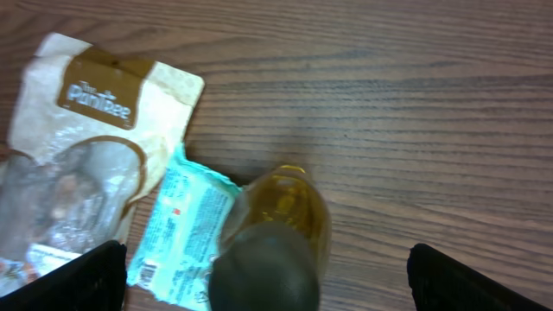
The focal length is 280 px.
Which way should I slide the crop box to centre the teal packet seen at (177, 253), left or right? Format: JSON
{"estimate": "left"}
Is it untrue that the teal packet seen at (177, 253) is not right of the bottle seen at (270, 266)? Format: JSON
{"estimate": "no"}
